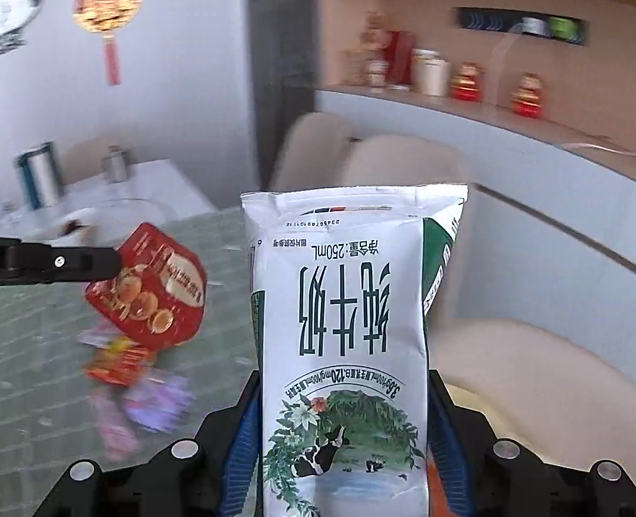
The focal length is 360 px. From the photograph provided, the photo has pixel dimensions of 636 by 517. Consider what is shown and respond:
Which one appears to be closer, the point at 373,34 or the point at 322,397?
the point at 322,397

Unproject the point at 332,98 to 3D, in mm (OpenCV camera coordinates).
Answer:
(51, -668, 1412)

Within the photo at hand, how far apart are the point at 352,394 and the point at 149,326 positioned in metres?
0.161

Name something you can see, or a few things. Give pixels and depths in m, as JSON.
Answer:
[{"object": "red snack wrapper", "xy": [147, 289], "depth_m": 0.210}]

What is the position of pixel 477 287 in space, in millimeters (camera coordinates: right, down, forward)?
(494, 86, 1049)

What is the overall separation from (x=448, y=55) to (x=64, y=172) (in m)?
1.711

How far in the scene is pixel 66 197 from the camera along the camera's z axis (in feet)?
3.656

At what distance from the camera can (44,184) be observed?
1.033 m

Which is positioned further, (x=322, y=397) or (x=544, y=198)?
(x=544, y=198)

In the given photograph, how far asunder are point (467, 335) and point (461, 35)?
1.217 meters

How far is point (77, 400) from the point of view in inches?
15.16

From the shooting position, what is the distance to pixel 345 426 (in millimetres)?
92

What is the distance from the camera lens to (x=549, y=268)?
0.808 m

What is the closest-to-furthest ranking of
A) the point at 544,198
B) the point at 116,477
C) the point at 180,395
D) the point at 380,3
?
the point at 116,477 → the point at 180,395 → the point at 544,198 → the point at 380,3

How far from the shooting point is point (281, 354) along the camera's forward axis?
0.105m

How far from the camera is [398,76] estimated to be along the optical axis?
1369mm

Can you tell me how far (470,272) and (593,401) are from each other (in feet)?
2.770

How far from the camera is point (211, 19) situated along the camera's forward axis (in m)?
1.799
